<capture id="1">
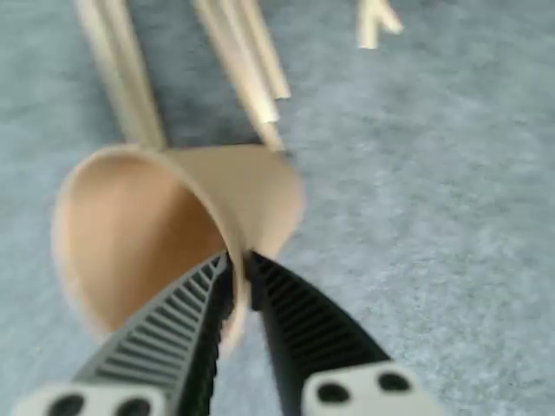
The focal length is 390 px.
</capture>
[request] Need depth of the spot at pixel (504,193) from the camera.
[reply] The camera is 18.2 cm from the spot at pixel (504,193).
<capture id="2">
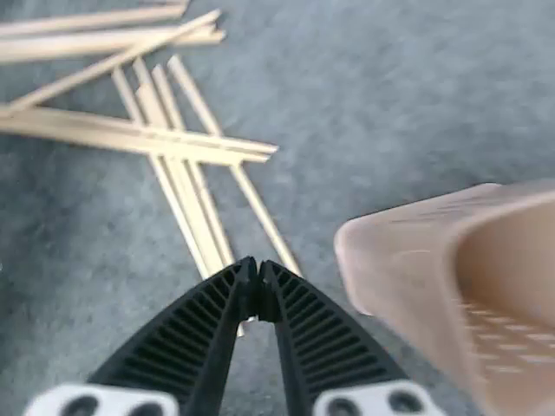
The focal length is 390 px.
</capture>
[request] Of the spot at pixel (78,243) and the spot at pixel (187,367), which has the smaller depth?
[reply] The spot at pixel (187,367) sits closer.
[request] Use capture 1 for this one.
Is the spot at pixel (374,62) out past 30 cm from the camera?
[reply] No
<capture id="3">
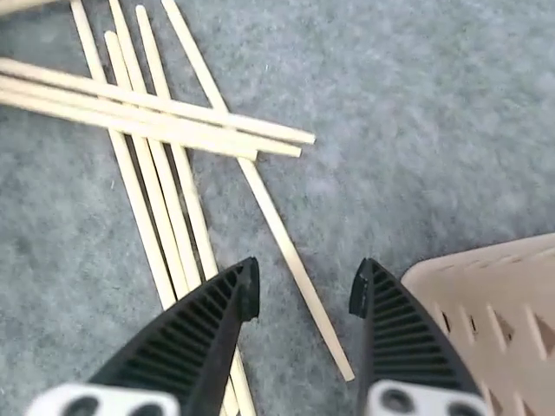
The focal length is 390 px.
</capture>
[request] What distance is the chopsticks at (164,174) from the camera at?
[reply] Looks like 17.1 cm.
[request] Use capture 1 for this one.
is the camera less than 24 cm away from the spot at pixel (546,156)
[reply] Yes
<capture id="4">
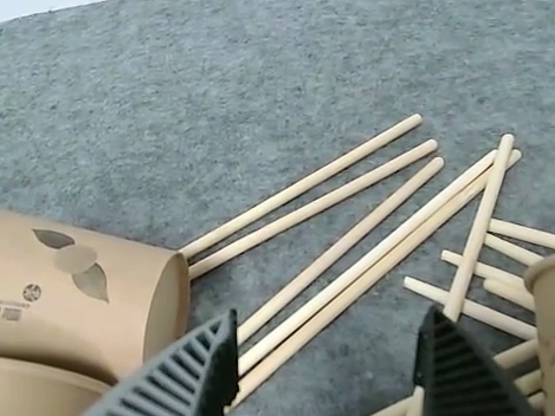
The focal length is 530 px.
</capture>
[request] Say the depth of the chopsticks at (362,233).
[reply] Looks like 22.6 cm.
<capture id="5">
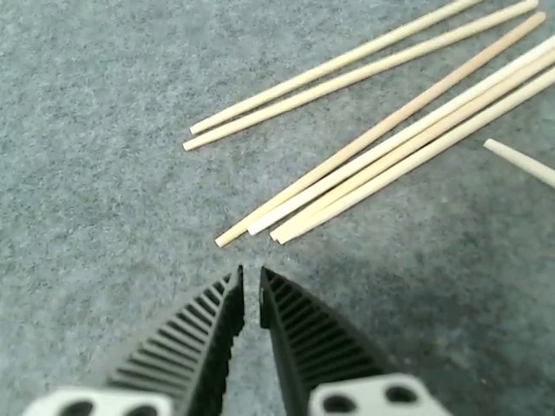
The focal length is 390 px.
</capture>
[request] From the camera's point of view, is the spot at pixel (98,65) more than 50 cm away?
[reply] No
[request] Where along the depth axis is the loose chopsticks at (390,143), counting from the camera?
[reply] 17.8 cm or so.
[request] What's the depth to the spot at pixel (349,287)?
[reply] About 16.0 cm from the camera.
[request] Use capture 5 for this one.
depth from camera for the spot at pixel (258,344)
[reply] The camera is 15.9 cm from the spot at pixel (258,344).
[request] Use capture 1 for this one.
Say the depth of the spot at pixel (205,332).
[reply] Depth: 9.7 cm.
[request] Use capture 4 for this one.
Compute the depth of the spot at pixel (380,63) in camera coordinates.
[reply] Roughly 29.9 cm from the viewpoint.
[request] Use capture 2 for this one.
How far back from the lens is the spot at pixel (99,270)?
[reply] About 27.3 cm.
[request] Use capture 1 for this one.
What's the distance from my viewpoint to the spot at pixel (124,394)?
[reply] 7.1 cm, roughly.
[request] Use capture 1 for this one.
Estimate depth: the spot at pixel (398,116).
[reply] Approximately 17.6 cm.
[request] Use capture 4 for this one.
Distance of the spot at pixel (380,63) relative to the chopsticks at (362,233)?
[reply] Straight line: 11.8 cm.
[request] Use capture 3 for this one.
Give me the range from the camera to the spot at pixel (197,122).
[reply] Its depth is about 18.0 cm.
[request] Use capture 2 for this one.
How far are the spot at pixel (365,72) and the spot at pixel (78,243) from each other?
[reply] About 24.5 cm, straight-line.
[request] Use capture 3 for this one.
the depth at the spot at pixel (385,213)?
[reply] Its depth is about 18.8 cm.
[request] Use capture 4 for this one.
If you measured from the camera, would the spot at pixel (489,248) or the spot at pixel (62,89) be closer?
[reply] That's the spot at pixel (489,248).
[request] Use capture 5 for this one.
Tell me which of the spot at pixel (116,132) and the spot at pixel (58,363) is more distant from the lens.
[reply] The farther one is the spot at pixel (116,132).
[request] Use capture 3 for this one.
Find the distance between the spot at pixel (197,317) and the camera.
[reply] Roughly 10.1 cm.
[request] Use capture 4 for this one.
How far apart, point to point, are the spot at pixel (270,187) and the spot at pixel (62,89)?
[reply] Around 17.2 cm.
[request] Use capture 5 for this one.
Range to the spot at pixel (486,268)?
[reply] The camera is 15.2 cm from the spot at pixel (486,268).
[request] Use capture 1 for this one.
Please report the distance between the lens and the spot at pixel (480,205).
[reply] 18.7 cm, roughly.
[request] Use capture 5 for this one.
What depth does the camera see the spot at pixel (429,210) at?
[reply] 16.6 cm or so.
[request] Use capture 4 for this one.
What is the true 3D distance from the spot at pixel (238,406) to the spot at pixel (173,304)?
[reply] The distance is about 4.4 cm.
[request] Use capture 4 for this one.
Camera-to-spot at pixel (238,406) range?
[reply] Depth: 19.1 cm.
